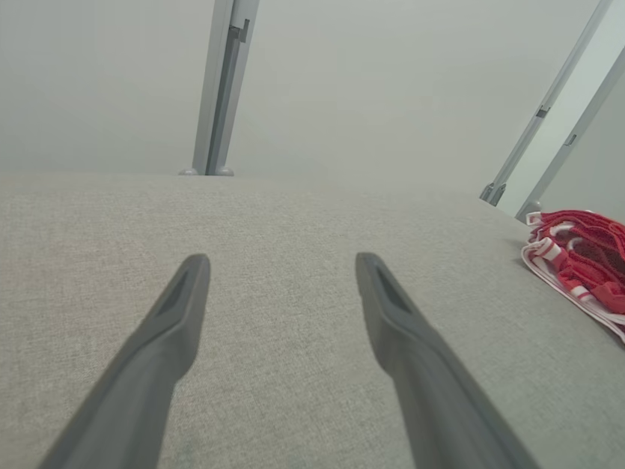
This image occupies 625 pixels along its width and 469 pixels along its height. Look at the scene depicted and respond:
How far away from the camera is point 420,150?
965mm

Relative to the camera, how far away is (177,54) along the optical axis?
0.542 metres

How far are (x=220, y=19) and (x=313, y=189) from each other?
0.335 meters

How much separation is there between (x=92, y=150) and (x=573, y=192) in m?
1.203

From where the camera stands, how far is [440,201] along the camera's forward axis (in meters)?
0.522

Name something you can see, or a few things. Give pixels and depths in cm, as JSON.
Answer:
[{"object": "garment", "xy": [618, 267], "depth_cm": 35.4}]

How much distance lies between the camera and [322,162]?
0.829 m

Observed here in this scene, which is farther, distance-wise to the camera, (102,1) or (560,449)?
(102,1)

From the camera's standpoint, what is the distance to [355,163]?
0.879 m

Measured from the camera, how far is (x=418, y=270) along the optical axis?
0.319 meters

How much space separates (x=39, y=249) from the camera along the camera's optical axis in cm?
20.8

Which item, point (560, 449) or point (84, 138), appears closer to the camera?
point (560, 449)

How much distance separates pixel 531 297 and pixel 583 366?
77 mm

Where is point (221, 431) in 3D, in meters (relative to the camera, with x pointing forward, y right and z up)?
(0.153, -0.039, -0.084)

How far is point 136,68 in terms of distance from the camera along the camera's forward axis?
0.521 meters

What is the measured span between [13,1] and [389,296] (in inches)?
22.53

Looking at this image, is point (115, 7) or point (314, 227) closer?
point (314, 227)

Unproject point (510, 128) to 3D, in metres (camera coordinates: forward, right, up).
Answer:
(1.108, 0.577, 0.310)
